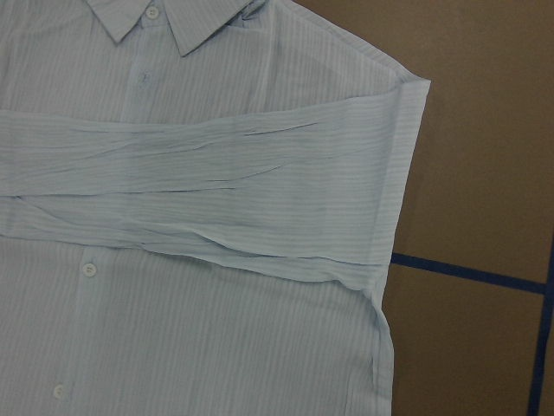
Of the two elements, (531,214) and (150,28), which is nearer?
(531,214)

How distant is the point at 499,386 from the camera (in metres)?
0.350

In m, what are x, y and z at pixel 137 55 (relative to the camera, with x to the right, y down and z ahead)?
(-0.138, -0.149, 0.392)

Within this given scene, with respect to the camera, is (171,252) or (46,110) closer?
(171,252)

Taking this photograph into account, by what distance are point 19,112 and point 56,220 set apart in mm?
114

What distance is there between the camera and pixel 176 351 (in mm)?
359

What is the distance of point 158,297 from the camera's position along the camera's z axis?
36.5cm

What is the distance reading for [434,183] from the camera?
37.3 cm

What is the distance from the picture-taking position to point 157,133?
1.252 ft

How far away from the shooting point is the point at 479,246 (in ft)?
1.198

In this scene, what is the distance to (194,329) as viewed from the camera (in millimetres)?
361

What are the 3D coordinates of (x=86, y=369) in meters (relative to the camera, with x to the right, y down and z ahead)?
(-0.173, 0.146, 0.359)

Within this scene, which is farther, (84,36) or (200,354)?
(84,36)

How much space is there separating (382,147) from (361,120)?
1.29 inches

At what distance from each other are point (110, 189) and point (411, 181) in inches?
11.09

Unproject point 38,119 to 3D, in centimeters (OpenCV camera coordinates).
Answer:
(-23.1, -8.4, 38.5)

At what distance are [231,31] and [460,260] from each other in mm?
307

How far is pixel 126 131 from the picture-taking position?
1.251 ft

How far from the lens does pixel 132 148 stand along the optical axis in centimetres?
38.0

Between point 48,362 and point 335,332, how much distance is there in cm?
26.0

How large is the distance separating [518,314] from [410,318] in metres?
0.096
